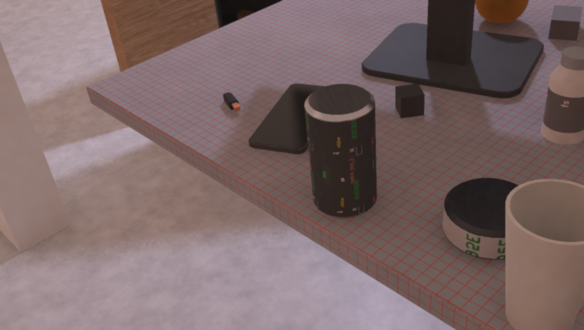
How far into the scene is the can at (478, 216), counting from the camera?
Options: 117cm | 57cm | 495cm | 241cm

57cm

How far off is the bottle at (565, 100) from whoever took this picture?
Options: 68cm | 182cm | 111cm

68cm

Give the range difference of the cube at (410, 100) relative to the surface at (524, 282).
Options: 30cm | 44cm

30cm

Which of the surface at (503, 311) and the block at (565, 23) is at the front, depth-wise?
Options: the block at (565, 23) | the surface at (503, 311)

the surface at (503, 311)

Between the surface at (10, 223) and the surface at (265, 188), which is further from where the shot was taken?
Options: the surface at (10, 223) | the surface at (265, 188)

the surface at (10, 223)

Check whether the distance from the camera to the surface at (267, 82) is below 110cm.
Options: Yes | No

Yes

